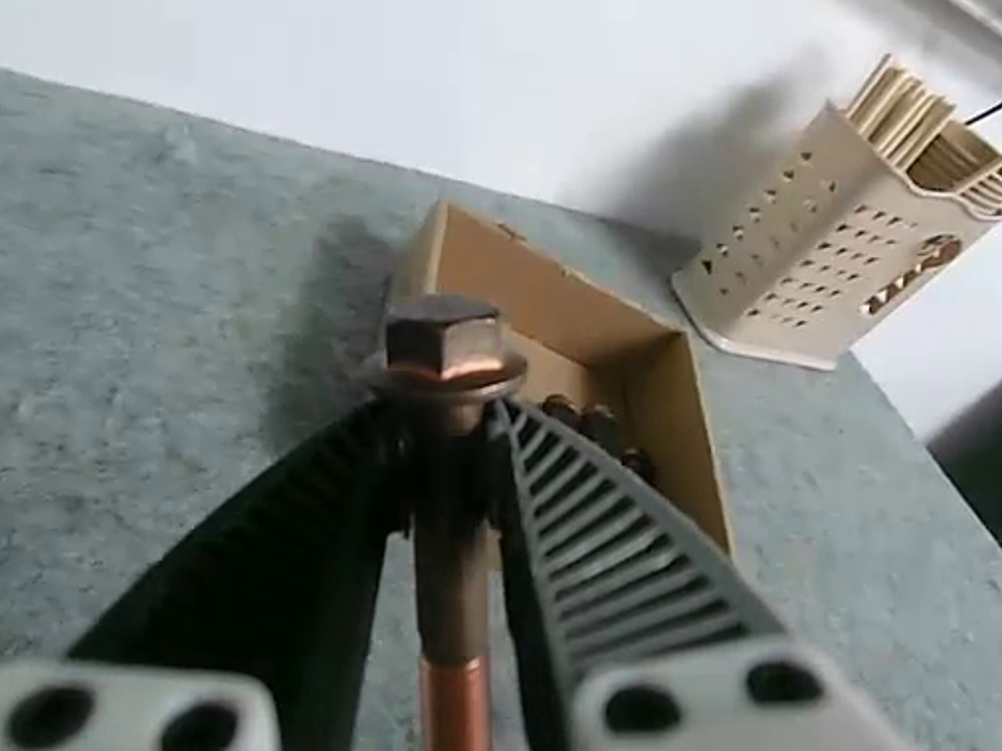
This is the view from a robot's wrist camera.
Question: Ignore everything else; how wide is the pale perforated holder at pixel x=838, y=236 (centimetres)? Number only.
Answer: 15.4

